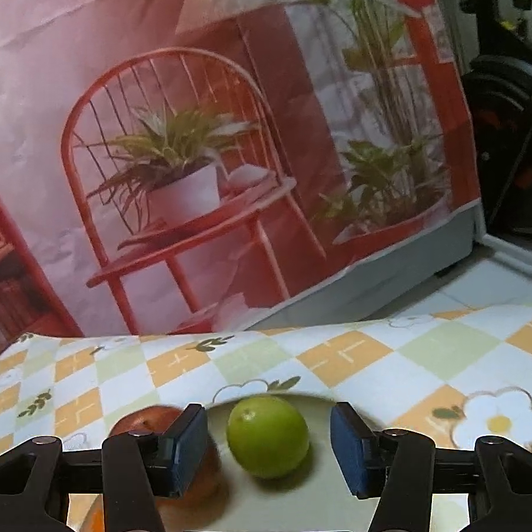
How wide is the green fruit seen at x=266, y=433 where the fingers would close on it? Answer in mm.
Answer: 44
Report the depth value at the beige plate seen at x=312, y=499. Answer in mm.
Answer: 217
Find the real distance, not the image one, between the green fruit seen at x=266, y=433 and the beige plate seen at x=312, y=499. Answer in mm.
Answer: 44
Estimate depth: the green fruit seen at x=266, y=433. Answer in mm.
Answer: 225
